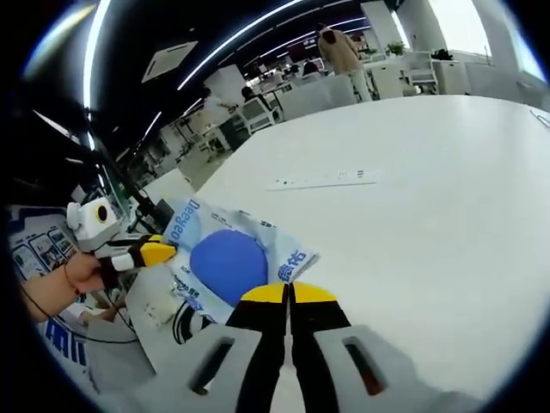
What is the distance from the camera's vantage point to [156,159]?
15.309 feet

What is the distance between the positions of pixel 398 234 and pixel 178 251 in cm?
31.4

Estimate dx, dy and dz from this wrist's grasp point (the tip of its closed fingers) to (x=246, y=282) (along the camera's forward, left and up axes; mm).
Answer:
(32, 48, -24)

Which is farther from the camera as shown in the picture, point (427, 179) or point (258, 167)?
point (258, 167)

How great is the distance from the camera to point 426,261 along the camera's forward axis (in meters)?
0.181

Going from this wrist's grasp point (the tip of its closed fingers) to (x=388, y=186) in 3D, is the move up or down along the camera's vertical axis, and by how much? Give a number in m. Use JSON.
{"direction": "up", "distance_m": 0.082}

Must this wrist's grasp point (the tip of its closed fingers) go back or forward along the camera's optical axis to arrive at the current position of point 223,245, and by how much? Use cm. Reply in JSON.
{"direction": "forward", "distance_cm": 6.1}

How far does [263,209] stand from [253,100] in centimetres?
259.4

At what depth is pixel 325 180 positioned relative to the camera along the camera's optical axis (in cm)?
41.9

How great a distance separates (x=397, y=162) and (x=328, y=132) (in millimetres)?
325

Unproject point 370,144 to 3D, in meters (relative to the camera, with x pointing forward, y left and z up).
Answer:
(0.448, -0.239, 0.155)

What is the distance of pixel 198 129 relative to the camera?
15.211 ft

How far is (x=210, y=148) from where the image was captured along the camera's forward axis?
453.7cm

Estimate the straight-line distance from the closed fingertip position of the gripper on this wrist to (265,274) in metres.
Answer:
0.045

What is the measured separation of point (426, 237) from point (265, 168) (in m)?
0.529

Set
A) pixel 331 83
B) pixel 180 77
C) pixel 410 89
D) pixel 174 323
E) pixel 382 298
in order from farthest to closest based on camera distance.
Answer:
1. pixel 180 77
2. pixel 410 89
3. pixel 331 83
4. pixel 174 323
5. pixel 382 298

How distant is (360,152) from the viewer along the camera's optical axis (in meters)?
0.438

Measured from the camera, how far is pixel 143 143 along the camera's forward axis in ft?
14.002

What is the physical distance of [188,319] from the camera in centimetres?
26.9

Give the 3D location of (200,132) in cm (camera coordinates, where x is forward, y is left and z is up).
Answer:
(459.5, 241.8, 192.9)

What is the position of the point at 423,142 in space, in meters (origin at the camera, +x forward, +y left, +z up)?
(0.350, -0.358, 0.148)

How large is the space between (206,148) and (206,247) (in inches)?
199.52

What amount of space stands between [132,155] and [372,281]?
258.30 inches

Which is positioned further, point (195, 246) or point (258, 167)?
point (258, 167)

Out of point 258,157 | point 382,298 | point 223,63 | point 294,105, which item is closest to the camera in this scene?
point 382,298

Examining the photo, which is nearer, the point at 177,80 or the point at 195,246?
the point at 195,246

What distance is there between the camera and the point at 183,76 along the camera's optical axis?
3389 mm
